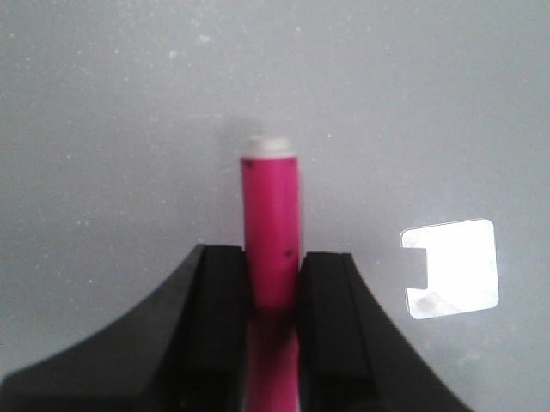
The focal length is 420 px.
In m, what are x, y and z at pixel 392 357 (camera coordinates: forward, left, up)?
(0.077, -0.021, -0.031)

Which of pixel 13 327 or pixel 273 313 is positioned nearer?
pixel 273 313

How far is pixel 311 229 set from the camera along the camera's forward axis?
0.464 ft

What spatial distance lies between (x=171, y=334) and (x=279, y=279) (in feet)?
0.119

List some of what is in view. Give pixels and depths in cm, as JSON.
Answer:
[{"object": "pink highlighter", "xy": [272, 225], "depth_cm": 10.4}]

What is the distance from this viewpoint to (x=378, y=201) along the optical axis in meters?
0.141

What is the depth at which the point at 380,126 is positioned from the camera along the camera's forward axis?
0.138m

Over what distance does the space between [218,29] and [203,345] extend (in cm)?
9.6

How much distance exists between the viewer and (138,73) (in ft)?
0.438

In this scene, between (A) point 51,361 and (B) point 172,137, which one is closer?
(A) point 51,361

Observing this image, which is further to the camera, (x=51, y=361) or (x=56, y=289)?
(x=56, y=289)

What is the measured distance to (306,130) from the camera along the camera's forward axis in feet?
0.451

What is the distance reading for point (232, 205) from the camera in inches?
5.53

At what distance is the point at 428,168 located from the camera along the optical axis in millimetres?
140

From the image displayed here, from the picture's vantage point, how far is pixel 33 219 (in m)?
0.138

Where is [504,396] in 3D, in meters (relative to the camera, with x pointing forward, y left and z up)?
(0.150, -0.081, -0.075)

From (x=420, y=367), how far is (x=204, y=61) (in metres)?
0.105

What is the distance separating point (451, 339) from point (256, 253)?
0.282ft
